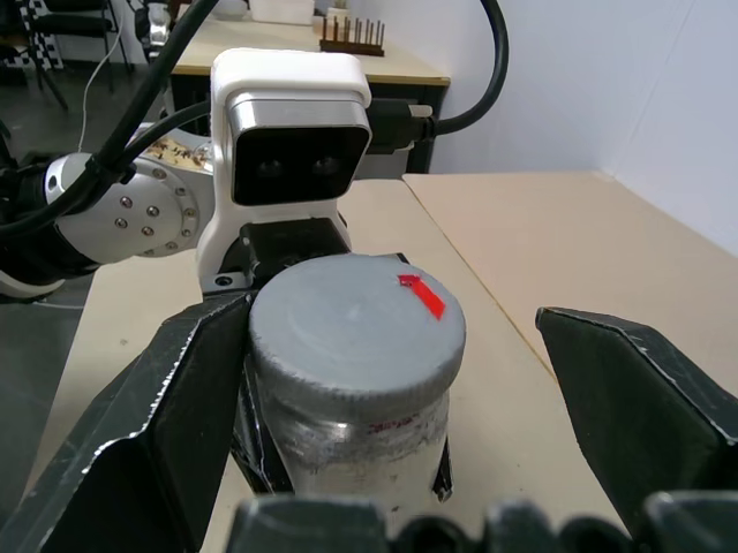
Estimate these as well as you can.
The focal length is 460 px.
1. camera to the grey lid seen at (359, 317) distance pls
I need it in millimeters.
Around 98 mm.
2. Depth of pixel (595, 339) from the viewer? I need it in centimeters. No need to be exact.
Approximately 8 cm.
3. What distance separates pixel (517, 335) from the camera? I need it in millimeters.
Its depth is about 435 mm.
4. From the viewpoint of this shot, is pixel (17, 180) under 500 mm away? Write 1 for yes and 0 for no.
1
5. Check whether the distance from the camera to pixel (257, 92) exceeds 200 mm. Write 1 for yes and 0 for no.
0
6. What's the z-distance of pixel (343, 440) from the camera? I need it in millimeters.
87 mm, roughly.
